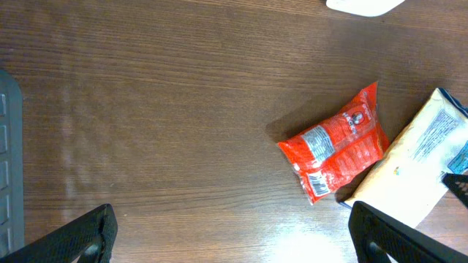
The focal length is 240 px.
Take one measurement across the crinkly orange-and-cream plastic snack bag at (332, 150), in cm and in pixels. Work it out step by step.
True span ≈ 14.0 cm
Edge pixels: (297, 173), (378, 121)
Apparent span = √((378 − 297)² + (173 − 121)²) = 96 px
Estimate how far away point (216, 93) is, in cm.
31.8
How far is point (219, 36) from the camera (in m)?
0.309
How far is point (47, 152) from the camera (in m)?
0.289
